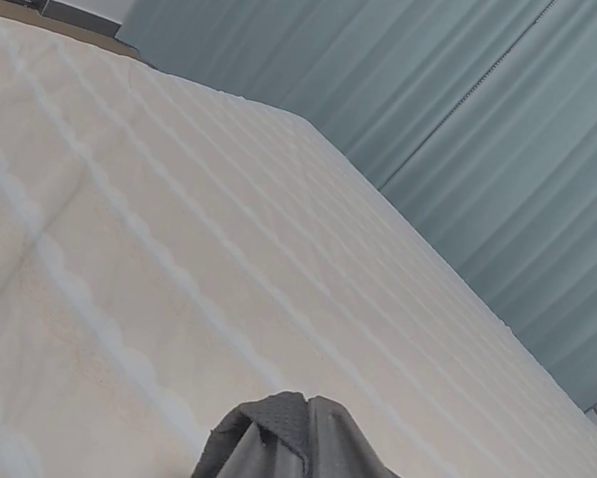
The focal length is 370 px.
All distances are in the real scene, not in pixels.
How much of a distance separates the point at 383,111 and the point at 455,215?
0.473 m

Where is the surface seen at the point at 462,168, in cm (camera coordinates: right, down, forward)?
(59.6, -25.3, 124.3)

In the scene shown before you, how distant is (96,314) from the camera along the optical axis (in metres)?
0.186

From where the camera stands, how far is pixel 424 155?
1.285m

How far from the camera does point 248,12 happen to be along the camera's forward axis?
56.57 inches

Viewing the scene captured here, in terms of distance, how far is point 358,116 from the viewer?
4.422 feet

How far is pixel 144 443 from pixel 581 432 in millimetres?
1054

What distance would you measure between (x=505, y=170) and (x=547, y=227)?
0.858ft

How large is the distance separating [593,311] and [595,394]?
15.11 inches

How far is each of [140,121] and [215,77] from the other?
133.8 cm

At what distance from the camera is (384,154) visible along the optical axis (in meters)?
1.338

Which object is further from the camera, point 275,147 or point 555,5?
point 555,5

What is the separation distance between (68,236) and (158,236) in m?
0.073

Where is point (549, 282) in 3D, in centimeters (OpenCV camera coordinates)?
(93.2, 17.3, 119.5)

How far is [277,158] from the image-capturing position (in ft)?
2.063

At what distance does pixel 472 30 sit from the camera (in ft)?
3.703

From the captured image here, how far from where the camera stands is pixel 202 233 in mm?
312

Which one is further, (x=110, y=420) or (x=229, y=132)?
(x=229, y=132)

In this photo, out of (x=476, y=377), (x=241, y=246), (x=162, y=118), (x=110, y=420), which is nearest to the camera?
(x=110, y=420)

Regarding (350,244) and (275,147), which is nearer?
(350,244)

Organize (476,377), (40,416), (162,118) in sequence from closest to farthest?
(40,416)
(162,118)
(476,377)

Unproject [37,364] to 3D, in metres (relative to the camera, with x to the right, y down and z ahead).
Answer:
(-0.120, 0.059, 0.144)

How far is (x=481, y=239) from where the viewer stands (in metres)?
1.264
